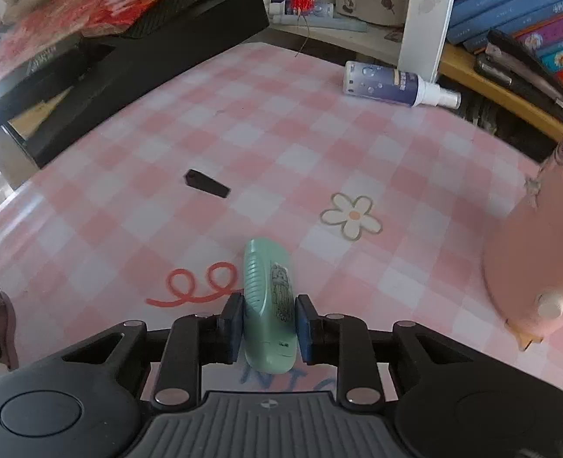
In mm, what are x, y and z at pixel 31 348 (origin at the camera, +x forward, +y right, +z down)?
(147, -153, 75)

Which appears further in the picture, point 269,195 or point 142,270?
point 269,195

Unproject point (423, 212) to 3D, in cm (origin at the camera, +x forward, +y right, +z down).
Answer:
(21.1, 9.9, -1.1)

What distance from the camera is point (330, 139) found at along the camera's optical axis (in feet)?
0.83

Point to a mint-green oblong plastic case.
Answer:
[268, 306]

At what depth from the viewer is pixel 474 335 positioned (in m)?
0.16

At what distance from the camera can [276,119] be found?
268 mm

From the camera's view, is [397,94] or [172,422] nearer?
[172,422]

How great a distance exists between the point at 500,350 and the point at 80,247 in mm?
278

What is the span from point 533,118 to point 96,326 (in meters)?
0.42

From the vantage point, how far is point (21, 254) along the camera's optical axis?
0.18 meters

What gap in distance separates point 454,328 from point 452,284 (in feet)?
0.10

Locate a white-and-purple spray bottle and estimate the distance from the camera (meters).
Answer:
(399, 84), 0.267 meters

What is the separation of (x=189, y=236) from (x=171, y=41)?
23.5 cm

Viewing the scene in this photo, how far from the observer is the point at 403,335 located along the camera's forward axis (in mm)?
81

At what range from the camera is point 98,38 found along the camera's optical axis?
0.29m

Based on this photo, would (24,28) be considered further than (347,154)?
Yes

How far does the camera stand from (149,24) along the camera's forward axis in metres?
0.31

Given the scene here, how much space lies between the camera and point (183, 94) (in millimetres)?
294
